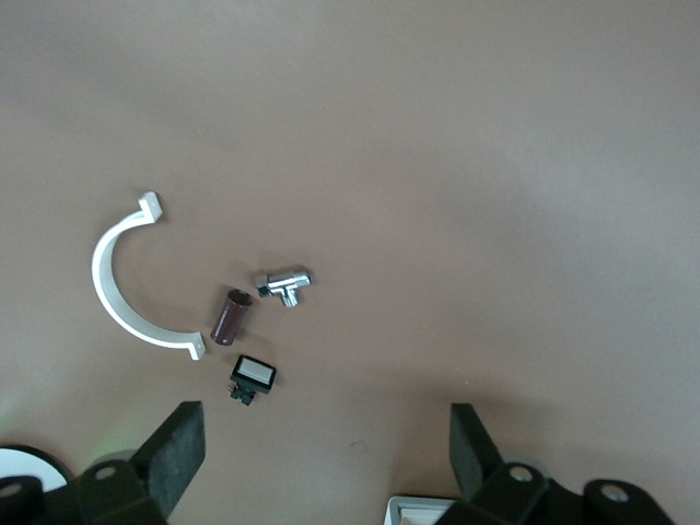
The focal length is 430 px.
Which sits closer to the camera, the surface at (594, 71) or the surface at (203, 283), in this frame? The surface at (594, 71) is nearer.
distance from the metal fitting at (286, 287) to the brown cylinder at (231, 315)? That's roughly 7.0 cm.
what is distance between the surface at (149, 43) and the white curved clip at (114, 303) My estimate is 27.8 cm.
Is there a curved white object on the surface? Yes, there is a curved white object on the left side of the surface.
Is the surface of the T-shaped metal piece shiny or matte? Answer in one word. Shiny
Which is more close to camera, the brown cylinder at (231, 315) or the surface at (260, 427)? The brown cylinder at (231, 315), by the look of it.
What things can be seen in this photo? There is a white curved piece, a dark brown cylinder, a shiny metal T-shaped fitting, a small black part with a pale top, black gripper fingers, and two partly visible white objects at the bottom edge.
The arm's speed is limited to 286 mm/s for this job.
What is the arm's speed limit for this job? The arm's speed limit is 286 mm/s.
